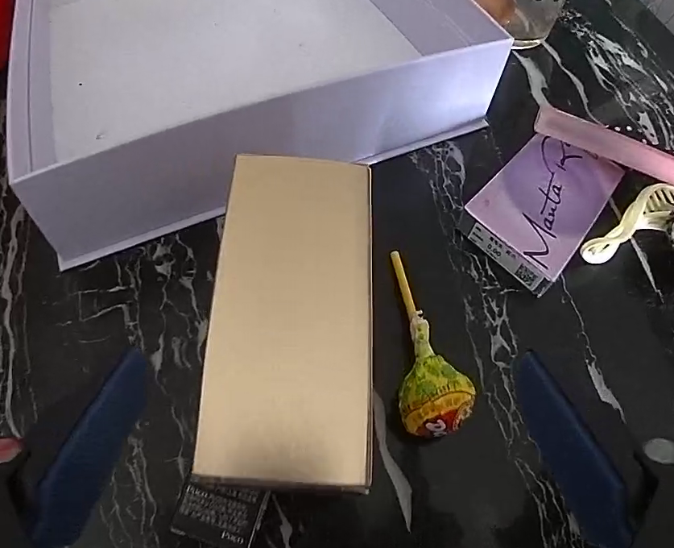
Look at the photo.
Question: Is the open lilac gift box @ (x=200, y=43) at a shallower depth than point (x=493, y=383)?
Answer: no

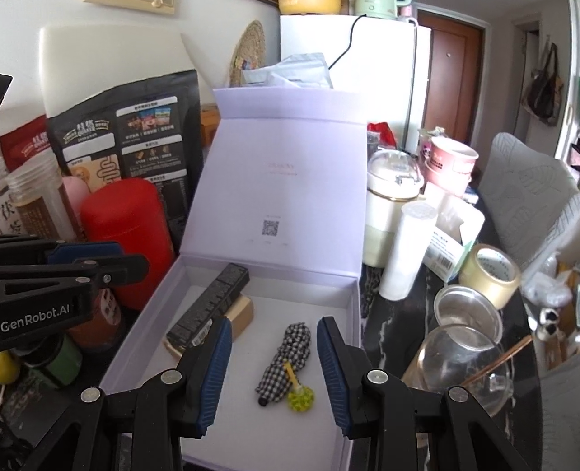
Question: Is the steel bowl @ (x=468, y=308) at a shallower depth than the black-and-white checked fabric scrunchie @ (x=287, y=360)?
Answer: no

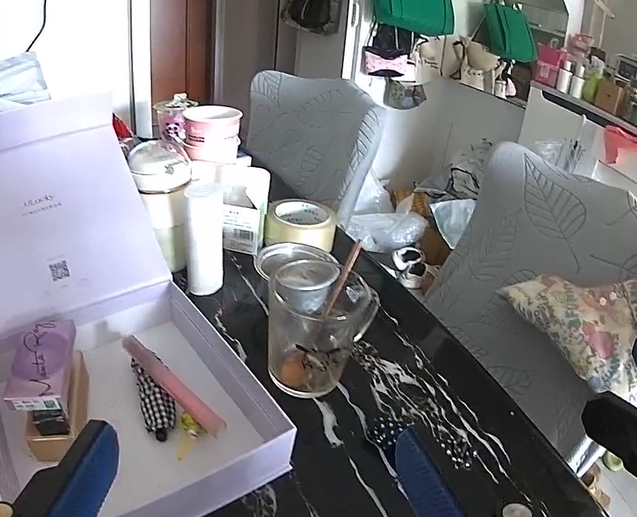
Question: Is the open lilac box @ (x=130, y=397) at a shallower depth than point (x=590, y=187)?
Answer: yes

